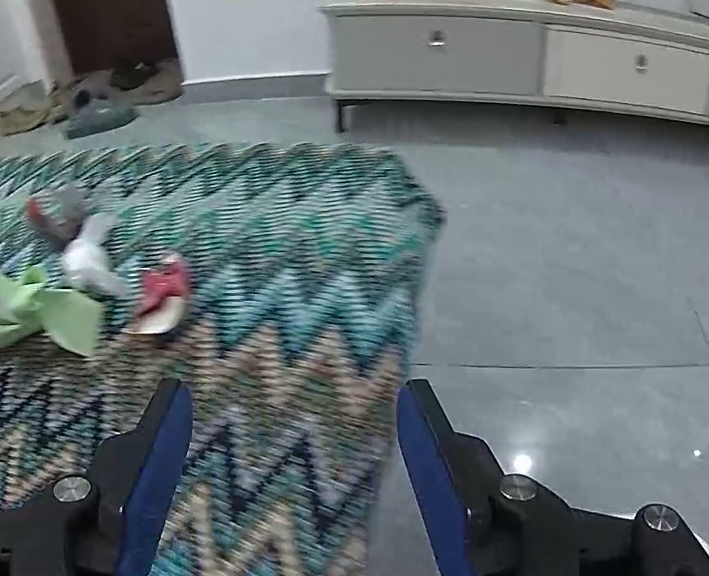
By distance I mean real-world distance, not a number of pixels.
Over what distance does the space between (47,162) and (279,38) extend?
4.401 ft

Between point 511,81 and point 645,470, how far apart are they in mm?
1120

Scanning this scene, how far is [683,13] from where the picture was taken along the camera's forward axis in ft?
4.367

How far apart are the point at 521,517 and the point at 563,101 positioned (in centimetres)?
156.7

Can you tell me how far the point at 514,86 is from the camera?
54.04 inches

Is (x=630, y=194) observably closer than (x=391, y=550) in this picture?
No

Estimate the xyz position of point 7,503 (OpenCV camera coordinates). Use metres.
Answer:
(-0.189, 0.125, 0.217)

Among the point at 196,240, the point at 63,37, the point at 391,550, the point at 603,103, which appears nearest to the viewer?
the point at 196,240

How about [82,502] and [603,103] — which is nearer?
[82,502]

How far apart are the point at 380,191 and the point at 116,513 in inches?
14.36

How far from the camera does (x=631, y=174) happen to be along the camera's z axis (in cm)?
131.4

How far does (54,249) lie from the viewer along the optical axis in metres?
0.381

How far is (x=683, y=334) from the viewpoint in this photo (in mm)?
884

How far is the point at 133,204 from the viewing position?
423mm

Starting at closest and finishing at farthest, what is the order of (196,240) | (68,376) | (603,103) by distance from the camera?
(68,376) → (196,240) → (603,103)

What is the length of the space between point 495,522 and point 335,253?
0.954ft

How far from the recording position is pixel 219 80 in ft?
5.779

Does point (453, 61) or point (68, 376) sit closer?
point (68, 376)

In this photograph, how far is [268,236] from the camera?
0.375m

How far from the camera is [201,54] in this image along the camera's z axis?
1698 millimetres

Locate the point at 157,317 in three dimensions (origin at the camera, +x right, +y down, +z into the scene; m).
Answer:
(-0.121, 0.019, 0.297)

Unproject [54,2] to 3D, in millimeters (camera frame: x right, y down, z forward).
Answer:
(-1561, -1525, 2038)

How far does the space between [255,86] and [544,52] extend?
1040 mm
